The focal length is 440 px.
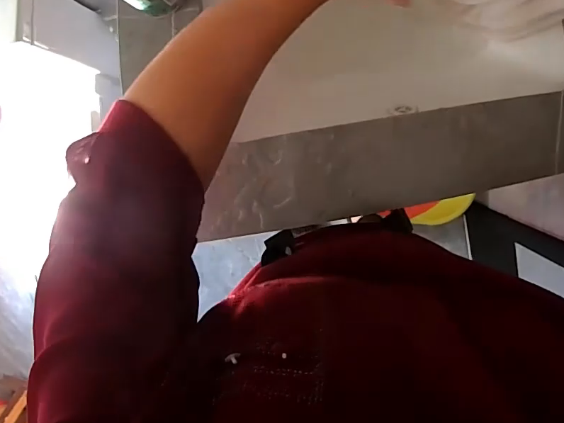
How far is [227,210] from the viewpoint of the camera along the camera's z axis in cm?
44.4

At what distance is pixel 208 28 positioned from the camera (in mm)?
242

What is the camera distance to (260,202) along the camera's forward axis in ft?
1.429

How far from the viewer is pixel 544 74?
0.424 metres
